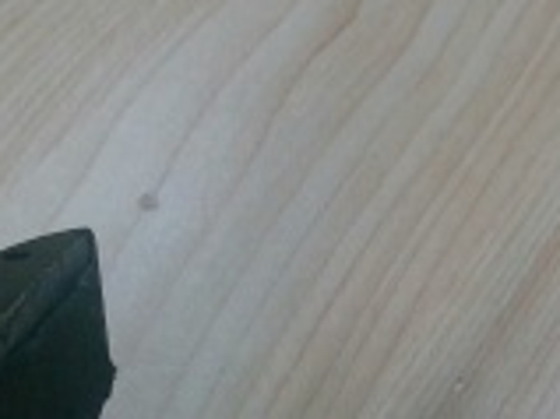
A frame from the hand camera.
nearer to lens (pixel column 350, row 350 / pixel column 100, row 51) ... pixel column 350, row 350
pixel column 255, row 276 distance from viewpoint ... 158 millimetres
pixel column 265, row 290 depth estimate ... 156 millimetres
